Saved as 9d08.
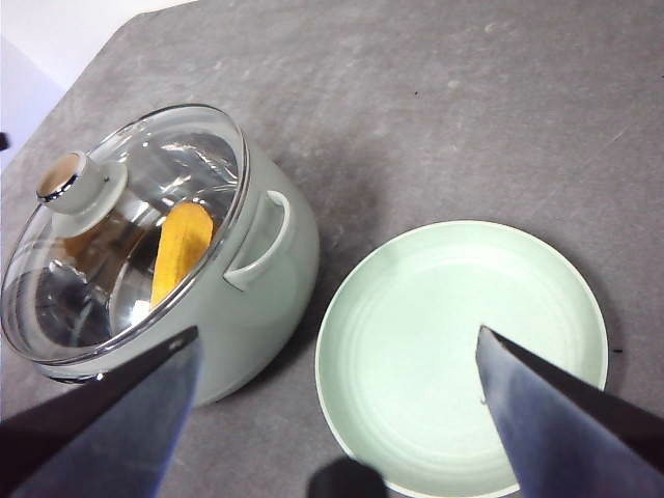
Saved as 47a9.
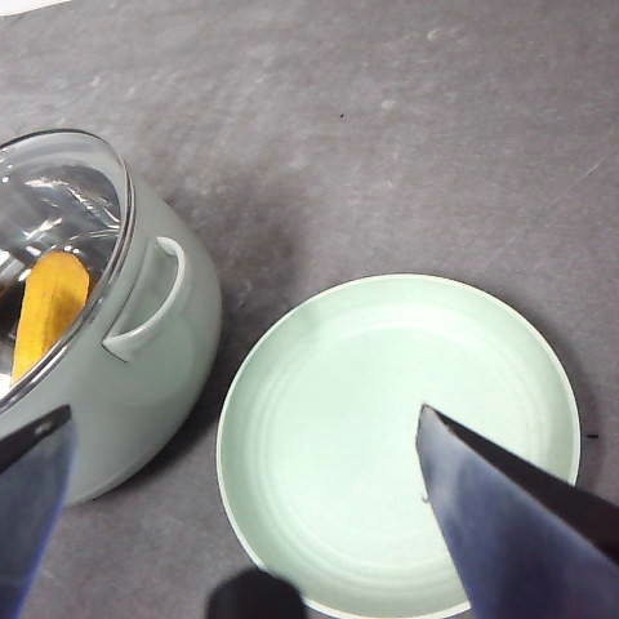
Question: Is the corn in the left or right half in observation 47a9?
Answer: left

